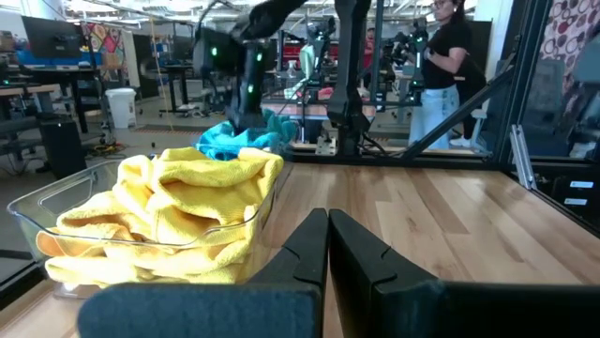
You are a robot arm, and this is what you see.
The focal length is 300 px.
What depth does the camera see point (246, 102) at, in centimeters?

54.3 cm

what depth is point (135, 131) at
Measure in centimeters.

488.7 cm

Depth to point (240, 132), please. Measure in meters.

0.537 m

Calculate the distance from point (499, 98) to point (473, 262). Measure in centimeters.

47.3 cm

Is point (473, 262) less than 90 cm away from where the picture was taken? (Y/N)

Y

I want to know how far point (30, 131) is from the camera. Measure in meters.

3.329 m

